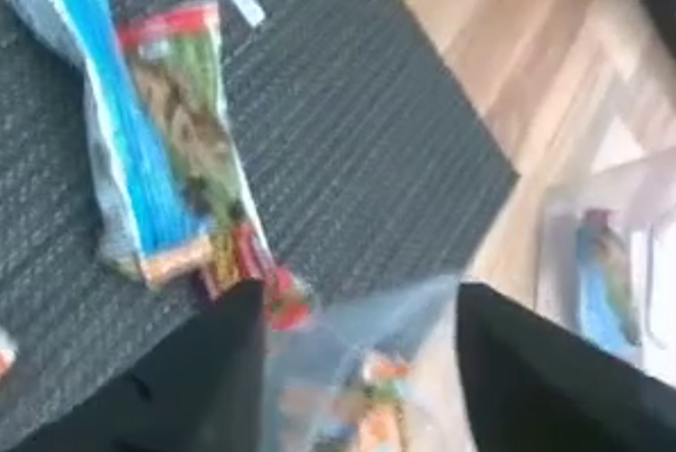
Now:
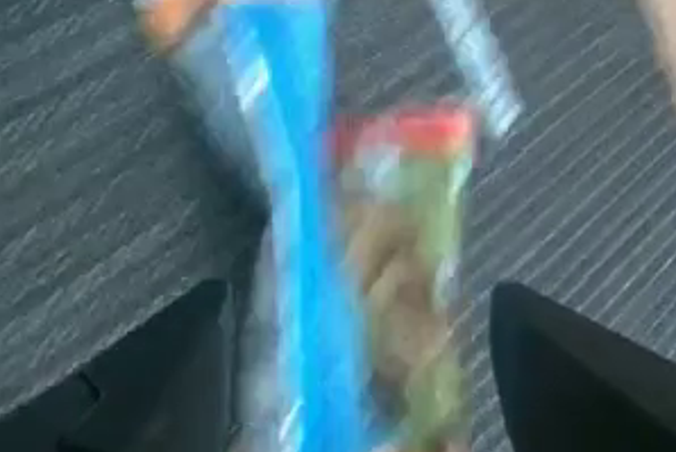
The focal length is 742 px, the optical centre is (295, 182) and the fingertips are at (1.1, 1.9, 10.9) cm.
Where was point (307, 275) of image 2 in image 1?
[121, 114]
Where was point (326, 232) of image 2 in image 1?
[129, 85]
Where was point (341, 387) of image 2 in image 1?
[162, 193]
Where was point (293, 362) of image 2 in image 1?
[125, 178]
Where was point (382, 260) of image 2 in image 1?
[173, 103]
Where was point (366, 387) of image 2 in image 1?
[180, 192]
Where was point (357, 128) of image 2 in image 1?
[140, 24]
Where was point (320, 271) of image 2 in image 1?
[129, 110]
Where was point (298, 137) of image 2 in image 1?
[96, 26]
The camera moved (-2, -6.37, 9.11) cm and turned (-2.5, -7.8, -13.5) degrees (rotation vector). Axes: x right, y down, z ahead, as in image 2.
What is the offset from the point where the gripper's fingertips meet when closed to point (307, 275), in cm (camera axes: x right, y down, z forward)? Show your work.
Match in image 1: (121, 114)
Lens distortion: small
Corrected for the turn = (121, 114) rotated by (2.5, 7.8, 13.5) degrees = (247, 57)
Disparity in y = 57 − 275 = -218 px
Pixels from centre = 57 − 182 = -125 px
Depth = (focal length × move down − pixels from centre × move ahead) / disparity = (742 × (-6.37) − (-125) × 9.11) / (-218) = (-4726.54 − (-1138.75)) / (-218) = -3587.79 / (-218) = 16.5 cm
Right of the camera = (x − centre x) × depth / focal length = (307 − 295) × 16.5 / 742 = 0.3 cm
Down from the camera = (y − centre y) × depth / focal length = (275 − 182) × 16.5 / 742 = 2.1 cm
From the fingertips = (right, down, depth) − fingertips = (0.3, 2.1, 16.5) − (1.1, 1.9, 10.9) = (-0.8, 0.2, 5.6) cm
Between the fingers? no
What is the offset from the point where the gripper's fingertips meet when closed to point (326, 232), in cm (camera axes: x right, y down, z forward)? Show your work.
Match in image 1: (129, 85)
Lens distortion: small
Corrected for the turn = (129, 85) rotated by (2.5, 7.8, 13.5) degrees = (261, 30)
Disparity in y = 30 − 232 = -202 px
Pixels from centre = 30 − 182 = -152 px
Depth = (focal length × move down − pixels from centre × move ahead) / disparity = (742 × (-6.37) − (-152) × 9.11) / (-202) = (-4726.54 − (-1384.72)) / (-202) = -3341.82 / (-202) = 16.5 cm
Right of the camera = (x − centre x) × depth / focal length = (326 − 295) × 16.5 / 742 = 0.7 cm
Down from the camera = (y − centre y) × depth / focal length = (232 − 182) × 16.5 / 742 = 1.1 cm
From the fingertips = (right, down, depth) − fingertips = (0.7, 1.1, 16.5) − (1.1, 1.9, 10.9) = (-0.4, -0.8, 5.6) cm
Between the fingers? no
